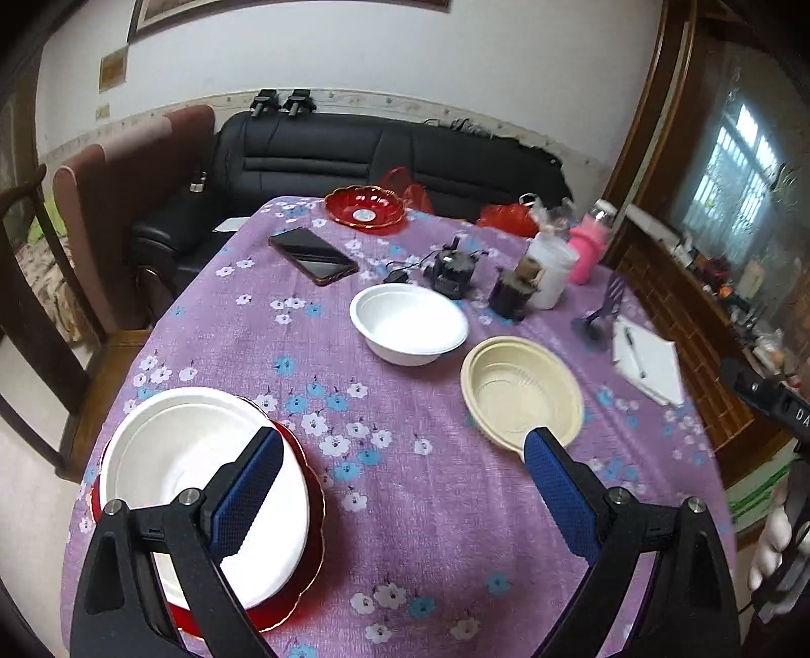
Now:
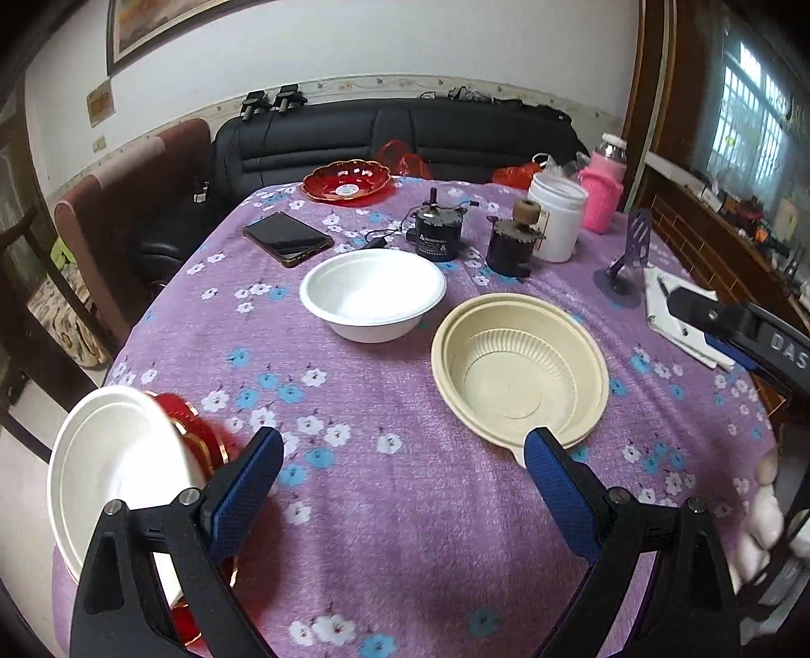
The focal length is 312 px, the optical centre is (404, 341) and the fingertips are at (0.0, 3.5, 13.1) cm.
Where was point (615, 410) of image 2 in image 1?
[584, 431]
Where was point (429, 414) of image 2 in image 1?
[451, 425]
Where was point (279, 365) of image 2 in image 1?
[325, 377]
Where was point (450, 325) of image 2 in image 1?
[473, 359]
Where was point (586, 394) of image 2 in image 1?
[565, 418]
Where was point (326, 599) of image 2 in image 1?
[383, 571]
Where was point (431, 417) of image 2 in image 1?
[452, 428]
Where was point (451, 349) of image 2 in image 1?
[473, 376]
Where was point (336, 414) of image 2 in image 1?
[379, 422]
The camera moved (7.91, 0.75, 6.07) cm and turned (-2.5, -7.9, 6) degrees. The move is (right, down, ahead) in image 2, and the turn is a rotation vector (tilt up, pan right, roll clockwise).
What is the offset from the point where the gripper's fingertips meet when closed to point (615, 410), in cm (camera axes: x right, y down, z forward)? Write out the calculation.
In image 1: (584, 431)
Lens distortion: significant, but it mostly cancels in the depth
Without the rotation = (584, 431) rotated by (2.5, 7.9, -6) degrees = (653, 401)
Parallax in x = 653 - 615 = 38 px
Pixels from centre = 653 - 404 = 249 px
Depth = (focal length * move right - pixels from centre * move ahead) / parallax = (312 * 7.91 - 249 * 6.07) / 38 = (2467.92 - 1511.43) / 38 = 956.49 / 38 = 25.2 cm
Right of the camera: about 20.9 cm
Down from the camera: about 6.9 cm
Offset = (right, down, depth) - fingertips = (20.9, 6.9, 25.2) - (0.0, 3.5, 13.1) = (20.9, 3.4, 12.1) cm
Between the fingers? no
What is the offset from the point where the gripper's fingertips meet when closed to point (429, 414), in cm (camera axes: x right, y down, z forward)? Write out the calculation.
In image 1: (451, 425)
Lens distortion: small
Without the rotation = (451, 425) rotated by (2.5, 7.9, -6) degrees = (504, 405)
Parallax in x = 504 - 429 = 75 px
Pixels from centre = 504 - 404 = 100 px
Depth = (focal length * move right - pixels from centre * move ahead) / parallax = (312 * 7.91 - 100 * 6.07) / 75 = (2467.92 - 607) / 75 = 1860.92 / 75 = 24.8 cm
Right of the camera = (x - centre x) * depth / focal length = (429 - 404) * 24.8 / 312 = 2.0 cm
Down from the camera = (y - centre y) * depth / focal length = (414 - 341) * 24.8 / 312 = 5.8 cm
Offset = (right, down, depth) - fingertips = (2.0, 5.8, 24.8) - (0.0, 3.5, 13.1) = (2.0, 2.3, 11.7) cm
Between the fingers? no
